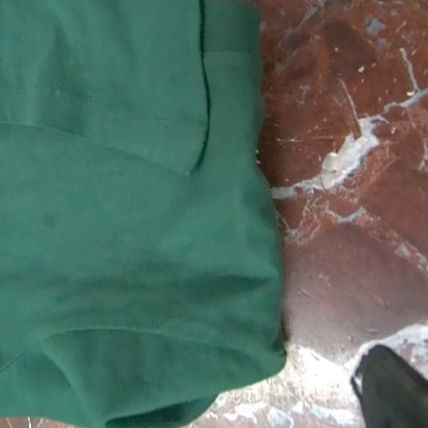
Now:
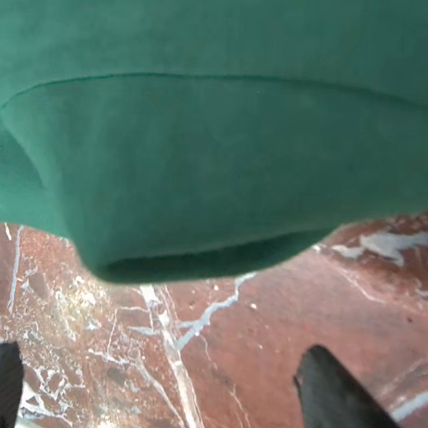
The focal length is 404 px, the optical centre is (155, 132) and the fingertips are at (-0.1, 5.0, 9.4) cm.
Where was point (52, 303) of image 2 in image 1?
out of view
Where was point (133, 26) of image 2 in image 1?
[114, 304]
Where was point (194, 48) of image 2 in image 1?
[140, 319]
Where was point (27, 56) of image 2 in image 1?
[61, 313]
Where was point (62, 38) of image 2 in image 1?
[81, 305]
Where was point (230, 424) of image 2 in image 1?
out of view
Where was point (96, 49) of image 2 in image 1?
[98, 314]
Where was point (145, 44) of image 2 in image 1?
[119, 315]
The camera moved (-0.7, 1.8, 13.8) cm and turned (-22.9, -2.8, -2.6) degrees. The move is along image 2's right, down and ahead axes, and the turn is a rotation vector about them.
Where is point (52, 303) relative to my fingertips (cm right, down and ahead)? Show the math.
Same point in image 1: out of view, so can't triangulate
Depth by eye: about 18.6 cm
Right of the camera: about -4.8 cm
Down from the camera: about 7.4 cm
Offset = (right, down, depth) - fingertips = (-4.8, 7.4, 18.6) - (-0.1, 5.0, 9.4) = (-4.7, 2.4, 9.2) cm
Between the fingers? no
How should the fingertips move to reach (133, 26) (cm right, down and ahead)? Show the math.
Same point in image 1: (114, 304)
Lens distortion: small, but non-square pixels can throw off triangulation
Depth by eye: about 11.6 cm
Right of the camera: about -0.6 cm
Down from the camera: about -2.8 cm
Offset = (right, down, depth) - fingertips = (-0.6, -2.8, 11.6) - (-0.1, 5.0, 9.4) = (-0.5, -7.8, 2.2) cm
Between the fingers? no
